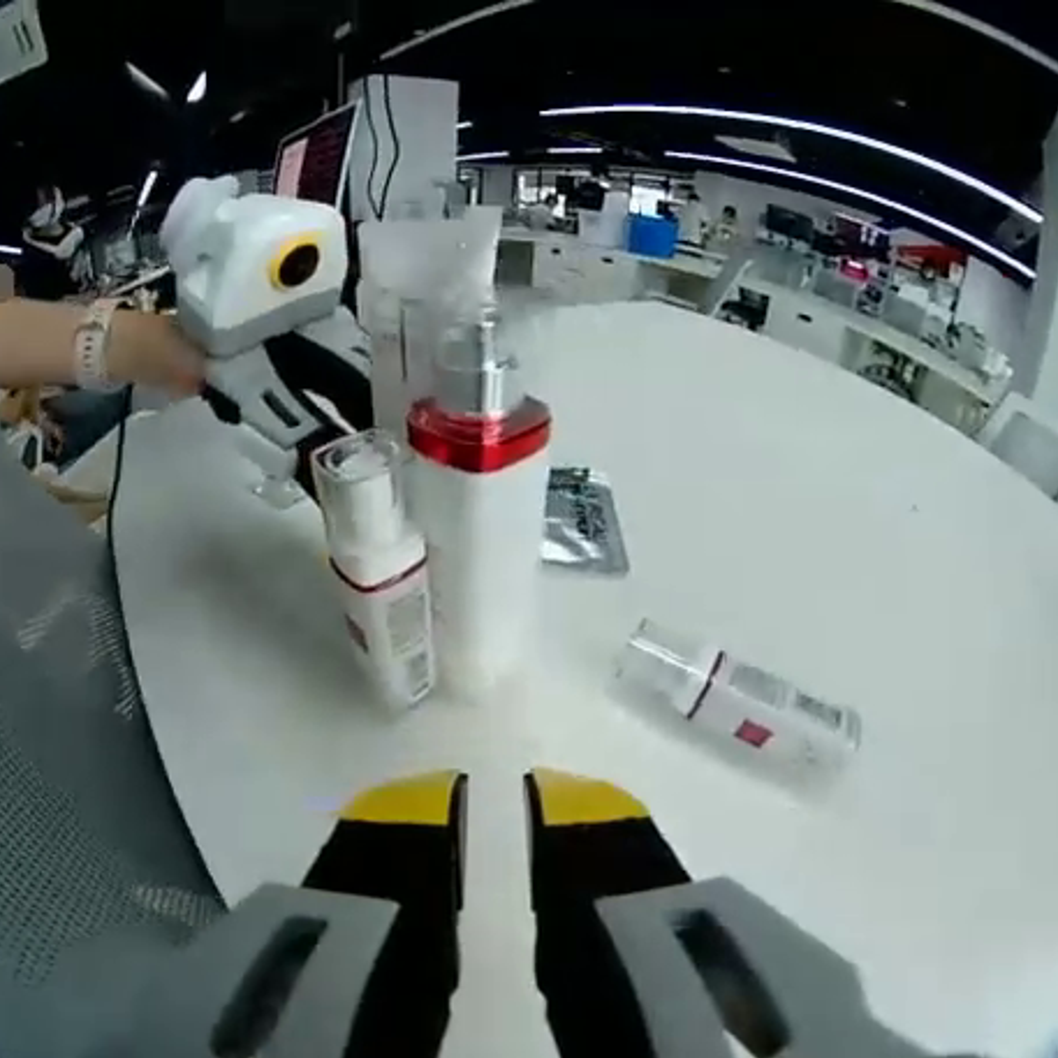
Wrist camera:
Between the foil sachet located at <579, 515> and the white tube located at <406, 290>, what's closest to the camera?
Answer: the white tube
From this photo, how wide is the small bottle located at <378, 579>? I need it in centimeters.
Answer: 3.0cm
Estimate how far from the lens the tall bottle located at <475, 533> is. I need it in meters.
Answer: 0.153m
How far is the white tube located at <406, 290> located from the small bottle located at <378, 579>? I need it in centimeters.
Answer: 9.5cm
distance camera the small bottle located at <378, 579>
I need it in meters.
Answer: 0.152m
